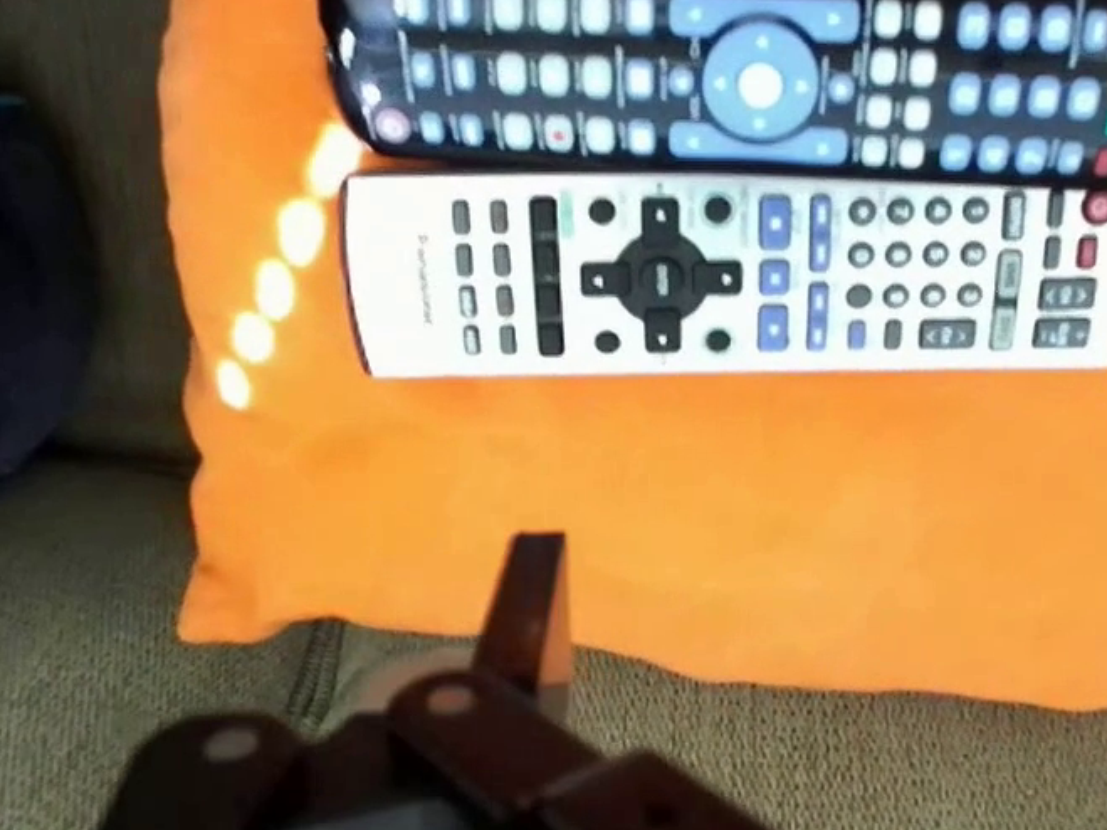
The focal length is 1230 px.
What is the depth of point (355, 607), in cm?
39.3
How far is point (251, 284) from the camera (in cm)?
32.8
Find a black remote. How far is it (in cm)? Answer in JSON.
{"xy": [766, 79], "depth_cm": 27.9}
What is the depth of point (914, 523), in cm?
34.9
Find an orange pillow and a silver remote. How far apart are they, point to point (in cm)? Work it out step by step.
Orange pillow: at (815, 508), depth ≈ 34.7 cm
Silver remote: at (751, 271), depth ≈ 30.9 cm
Gap across the image ≈ 6.6 cm
Depth gap = 34.7 − 30.9 = 3.8 cm
Total distance = √(gap across the image² + depth gap²) = √(6.6² + 3.8²) = 7.6 cm
